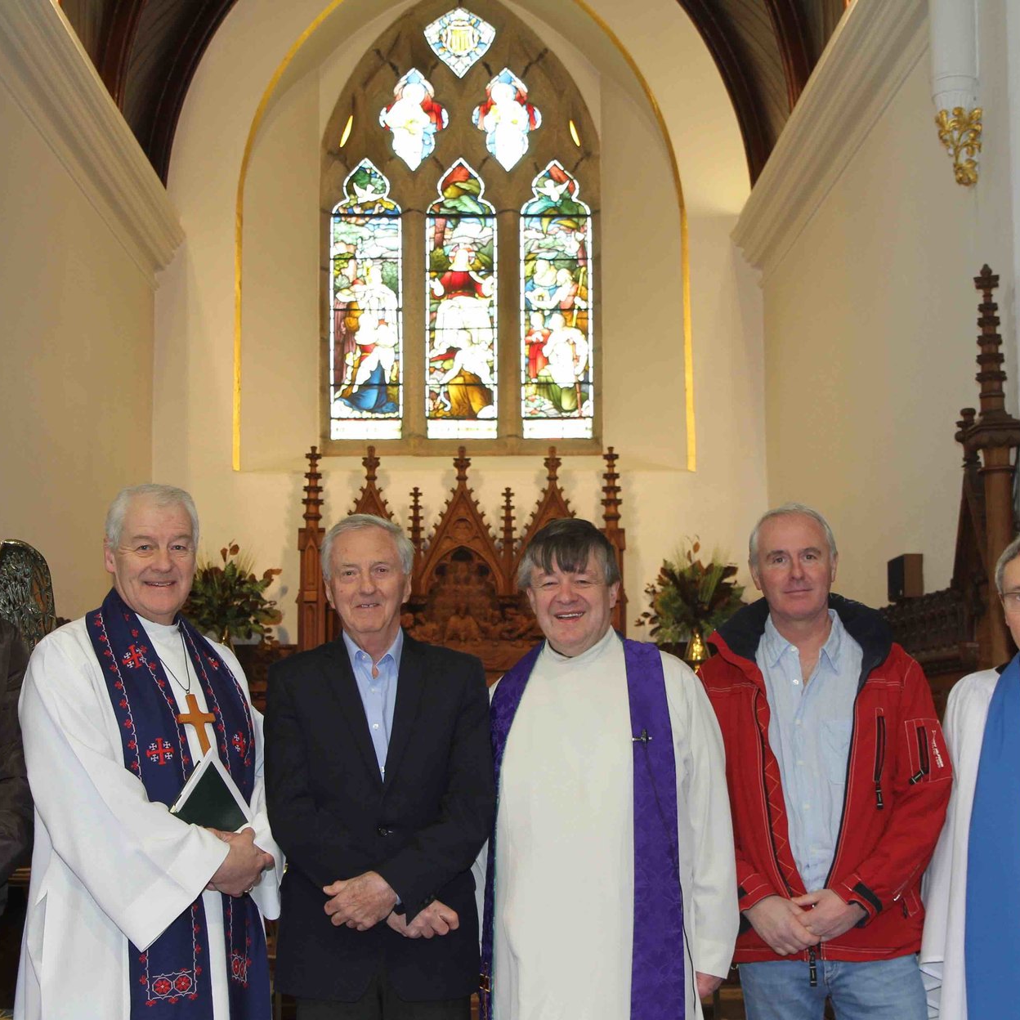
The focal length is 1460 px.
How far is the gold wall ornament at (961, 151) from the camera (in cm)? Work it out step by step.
Opposite edges: (960, 106), (958, 184)
Real size ≈ 33.1 cm
Apparent size = √((960 - 958)² + (184 - 106)²) = 78 px
Depth = focal length × real size / apparent size = 1460 × 33.1 / 78 = 619.6 cm
